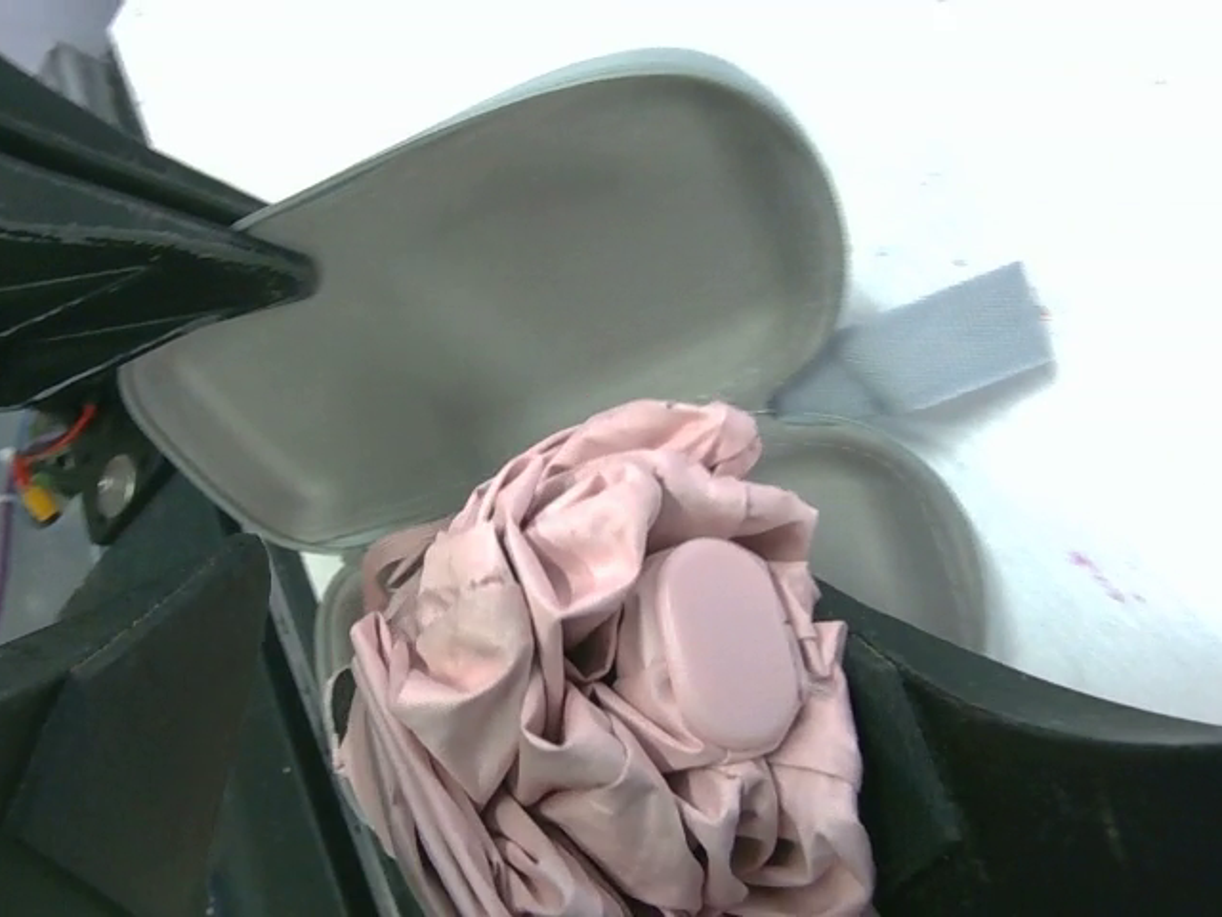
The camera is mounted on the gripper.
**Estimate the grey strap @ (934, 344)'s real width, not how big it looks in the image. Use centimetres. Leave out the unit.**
2.4

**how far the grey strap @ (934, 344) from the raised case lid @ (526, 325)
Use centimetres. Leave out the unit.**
9.2

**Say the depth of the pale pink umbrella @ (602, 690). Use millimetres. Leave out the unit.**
91

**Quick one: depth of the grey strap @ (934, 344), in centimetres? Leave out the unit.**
18.0

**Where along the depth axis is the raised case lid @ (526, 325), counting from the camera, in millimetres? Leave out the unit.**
202

